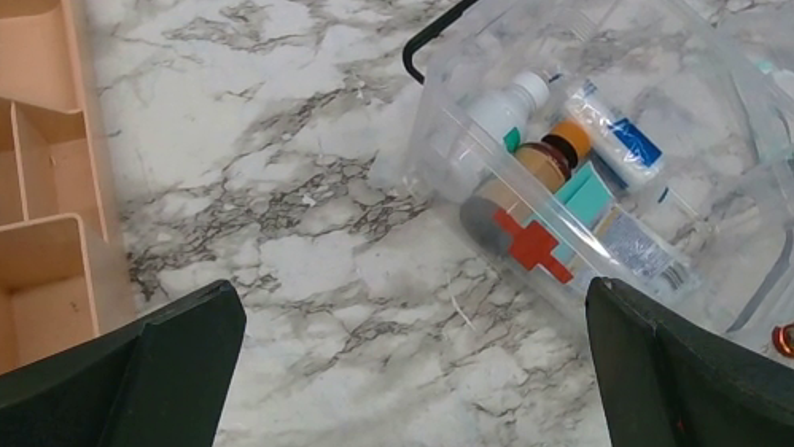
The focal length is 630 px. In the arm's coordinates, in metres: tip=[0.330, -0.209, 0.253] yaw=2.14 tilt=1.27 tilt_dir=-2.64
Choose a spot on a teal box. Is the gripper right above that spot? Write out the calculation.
Teal box: pixel (581, 194)
Spot straight below the gripper: (342, 396)
Offset right in the picture ≈ 0.141 m
Offset up in the picture ≈ 0.121 m
Picture right, in the arm's axes = (cos(yaw), sin(yaw)) = (cos(2.14), sin(2.14)) = (-0.539, 0.842)
Picture up, in the arm's axes = (-sin(yaw), cos(yaw)) = (-0.842, -0.539)
Move = offset right × picture right + offset up × picture up = 0.141 × (-0.539, 0.842) + 0.121 × (-0.842, -0.539) = (-0.178, 0.054) m
New position = tip + move = (0.330, -0.209) + (-0.178, 0.054) = (0.152, -0.155) m
Length of the move = √((-0.178)² + 0.054²) = 0.186 m
Lined up (within 0.02 m)? 0.186 ≥ 0.02, so no
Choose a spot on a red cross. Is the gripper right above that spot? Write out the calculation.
Red cross: pixel (533, 244)
Spot straight below the gripper: (342, 396)
Offset right in the picture ≈ 0.098 m
Offset up in the picture ≈ 0.076 m
Picture right, in the arm's axes = (cos(yaw), sin(yaw)) = (cos(2.14), sin(2.14)) = (-0.539, 0.842)
Picture up, in the arm's axes = (-sin(yaw), cos(yaw)) = (-0.842, -0.539)
Move = offset right × picture right + offset up × picture up = 0.098 × (-0.539, 0.842) + 0.076 × (-0.842, -0.539) = (-0.117, 0.042) m
New position = tip + move = (0.330, -0.209) + (-0.117, 0.042) = (0.213, -0.167) m
Length of the move = √((-0.117)² + 0.042²) = 0.124 m
Lined up (within 0.02 m)? 0.124 ≥ 0.02, so no
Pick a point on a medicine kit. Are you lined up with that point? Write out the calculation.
Medicine kit: pixel (653, 64)
Spot straight below the gripper: (342, 396)
Offset right in the picture ≈ 0.233 m
Offset up in the picture ≈ 0.260 m
Picture right, in the arm's axes = (cos(yaw), sin(yaw)) = (cos(2.14), sin(2.14)) = (-0.539, 0.842)
Picture up, in the arm's axes = (-sin(yaw), cos(yaw)) = (-0.842, -0.539)
Move = offset right × picture right + offset up × picture up = 0.233 × (-0.539, 0.842) + 0.260 × (-0.842, -0.539) = (-0.345, 0.056) m
New position = tip + move = (0.330, -0.209) + (-0.345, 0.056) = (-0.015, -0.153) m
Length of the move = √((-0.345)² + 0.056²) = 0.350 m
Lined up (within 0.02 m)? 0.350 ≥ 0.02, so no
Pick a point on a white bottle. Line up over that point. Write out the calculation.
White bottle: pixel (511, 113)
Spot straight below the gripper: (342, 396)
Offset right in the picture ≈ 0.096 m
Offset up in the picture ≈ 0.172 m
Picture right, in the arm's axes = (cos(yaw), sin(yaw)) = (cos(2.14), sin(2.14)) = (-0.539, 0.842)
Picture up, in the arm's axes = (-sin(yaw), cos(yaw)) = (-0.842, -0.539)
Move = offset right × picture right + offset up × picture up = 0.096 × (-0.539, 0.842) + 0.172 × (-0.842, -0.539) = (-0.197, -0.012) m
New position = tip + move = (0.330, -0.209) + (-0.197, -0.012) = (0.133, -0.221) m
Length of the move = √((-0.197)² + (-0.012)²) = 0.197 m
Lined up already (within 0.02 m)? 0.197 ≥ 0.02, so no
